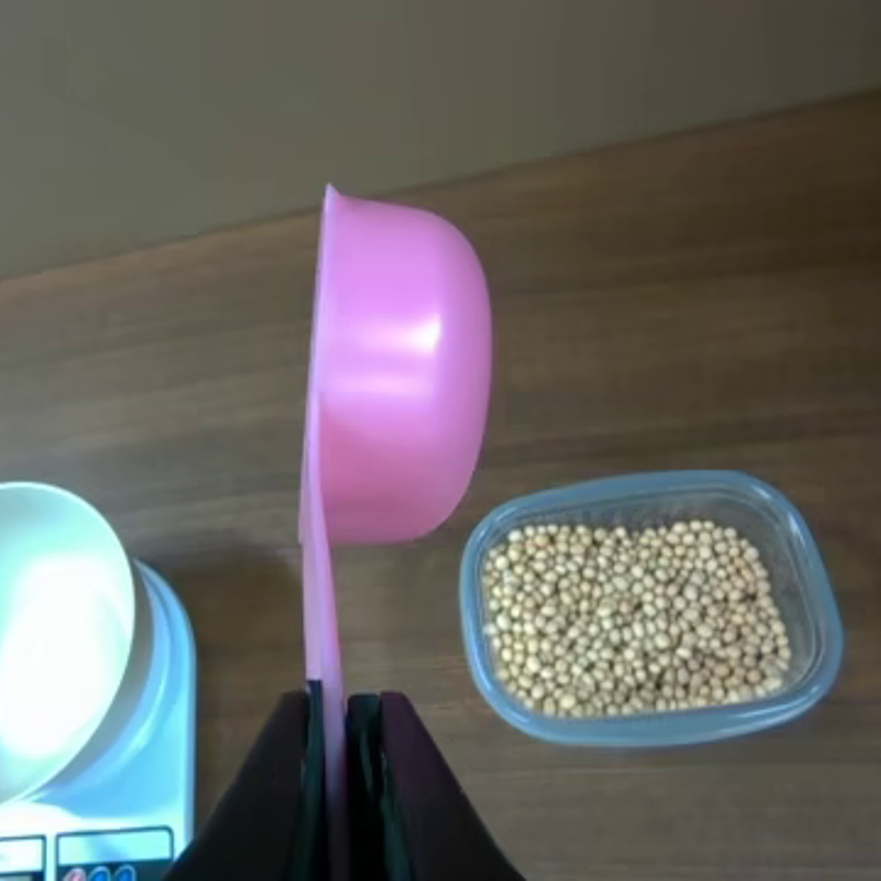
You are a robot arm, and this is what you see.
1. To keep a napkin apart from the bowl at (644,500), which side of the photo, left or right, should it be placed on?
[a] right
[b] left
[b]
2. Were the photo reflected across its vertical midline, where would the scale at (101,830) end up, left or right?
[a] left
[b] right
[b]
